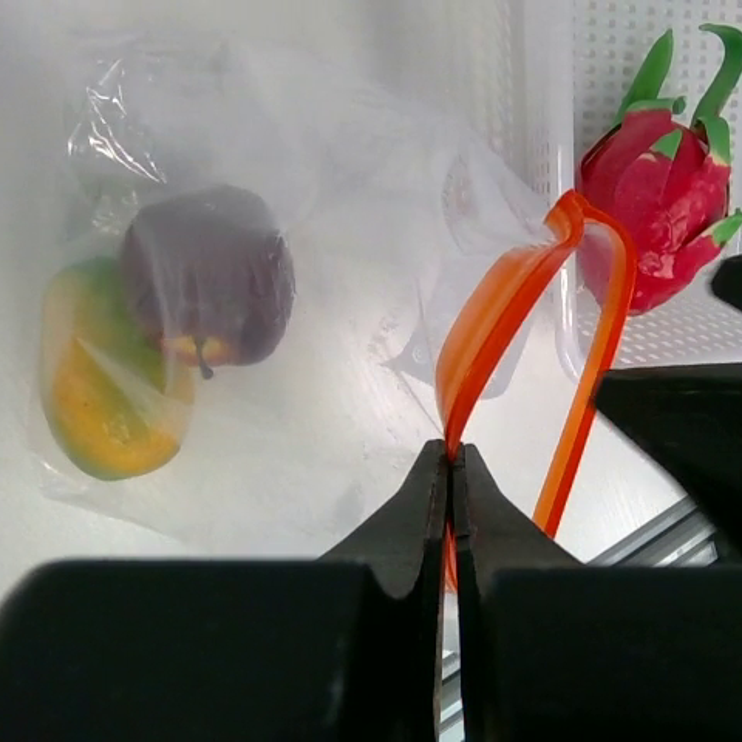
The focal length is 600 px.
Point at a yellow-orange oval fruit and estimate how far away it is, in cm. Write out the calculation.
Position in the image: (115, 394)
Edges: (46, 293), (163, 464)
Size in the image = √((163 − 46)² + (464 − 293)²) = 207 px
Real size ≈ 10.9 cm
Depth = focal length × real size ÷ size in the image = 600 × 10.9 ÷ 207 = 31.6 cm
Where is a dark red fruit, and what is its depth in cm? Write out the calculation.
Position in the image: (207, 279)
Edges: (184, 196), (233, 363)
Size in the image = √((233 − 184)² + (363 − 196)²) = 174 px
Real size ≈ 9.5 cm
Depth = focal length × real size ÷ size in the image = 600 × 9.5 ÷ 174 = 32.8 cm
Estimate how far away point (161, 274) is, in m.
0.304
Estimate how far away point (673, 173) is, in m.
0.336
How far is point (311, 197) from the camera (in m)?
0.352
